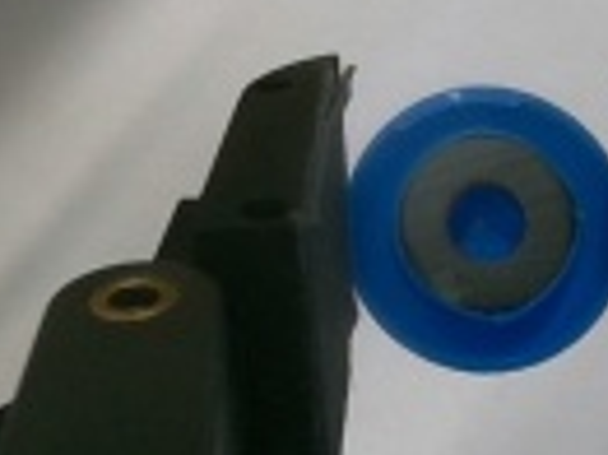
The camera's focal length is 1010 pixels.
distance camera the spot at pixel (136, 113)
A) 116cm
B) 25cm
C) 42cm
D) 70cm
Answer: B
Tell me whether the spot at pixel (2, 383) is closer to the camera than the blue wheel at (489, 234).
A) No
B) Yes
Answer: A
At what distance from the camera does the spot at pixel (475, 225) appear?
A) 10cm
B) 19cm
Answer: A
